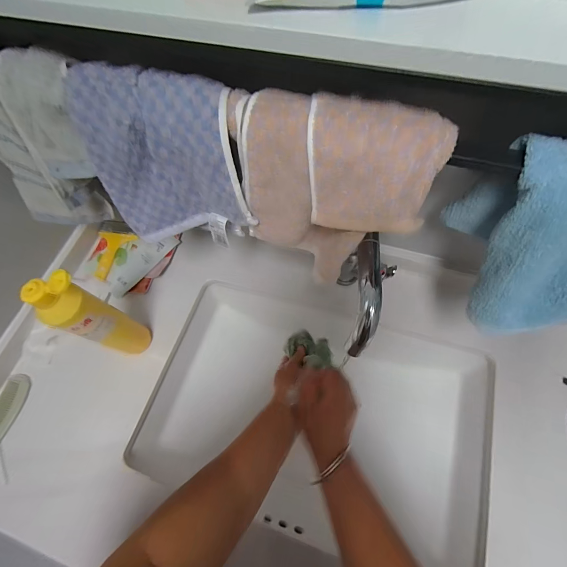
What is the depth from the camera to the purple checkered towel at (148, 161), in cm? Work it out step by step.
Edge pixels: (64, 90), (230, 90)
Real size across the view ~ 18.0 cm
Size in pixels = 230 - 64 = 166 px
Focal length ~ 300 px
Distance from the camera = focal length * real size / size in pixels = 300 * 18.0 / 166 = 32.5 cm
